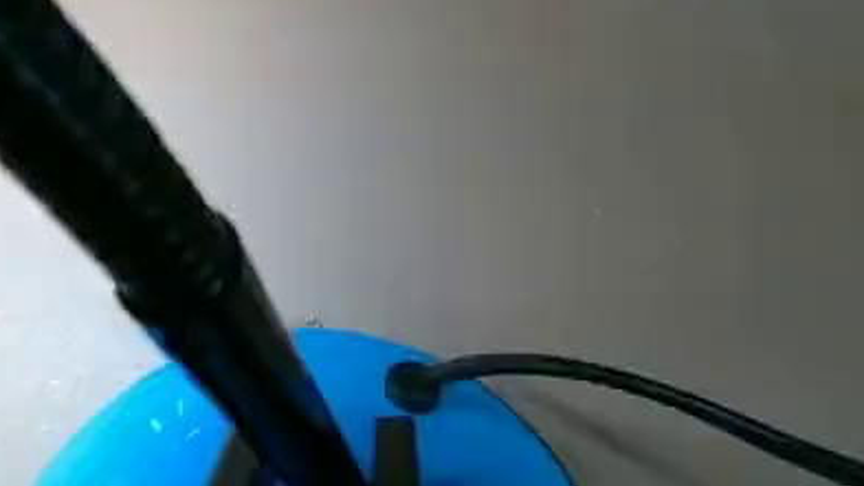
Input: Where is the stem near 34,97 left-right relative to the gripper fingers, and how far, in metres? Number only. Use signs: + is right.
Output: -0.014
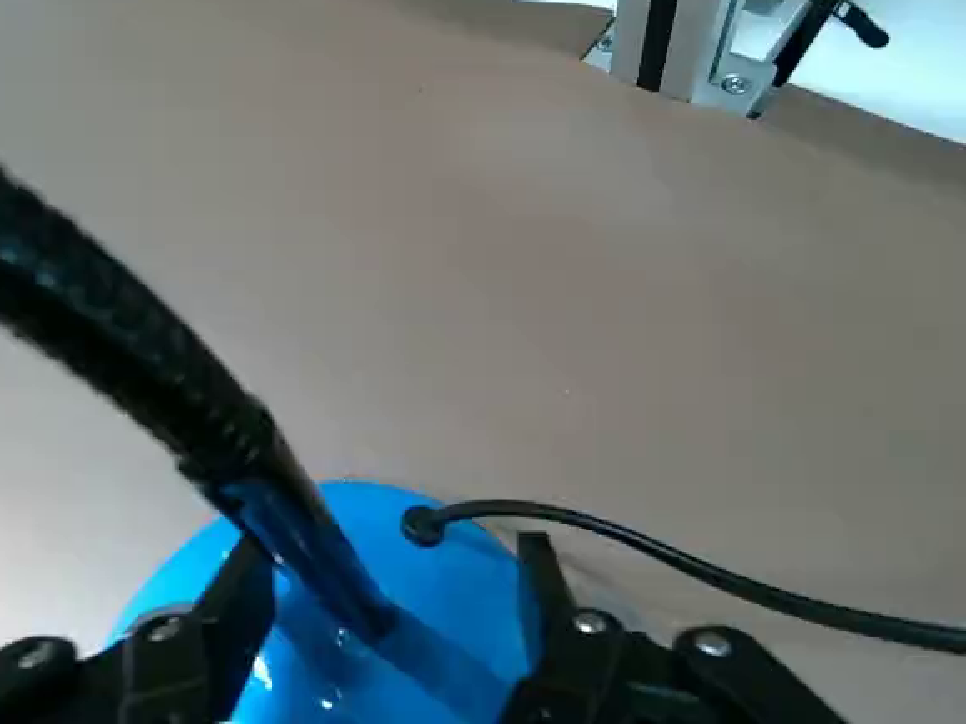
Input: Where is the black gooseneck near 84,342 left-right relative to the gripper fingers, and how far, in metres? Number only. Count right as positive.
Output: -0.016
